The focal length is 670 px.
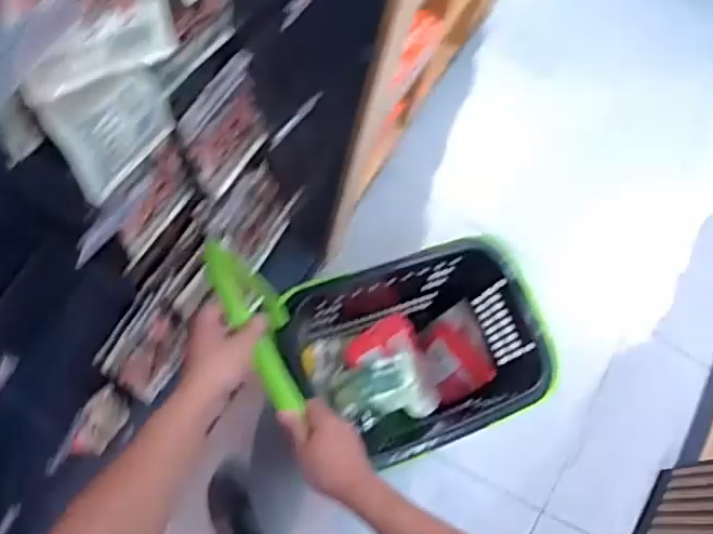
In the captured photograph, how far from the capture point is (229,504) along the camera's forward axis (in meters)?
1.48

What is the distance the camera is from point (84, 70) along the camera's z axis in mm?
600

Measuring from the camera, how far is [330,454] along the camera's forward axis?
618mm

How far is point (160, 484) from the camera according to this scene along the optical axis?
512 mm

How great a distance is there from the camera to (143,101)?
2.762 feet

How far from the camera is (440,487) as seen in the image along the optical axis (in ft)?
5.24

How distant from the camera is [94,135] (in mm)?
809
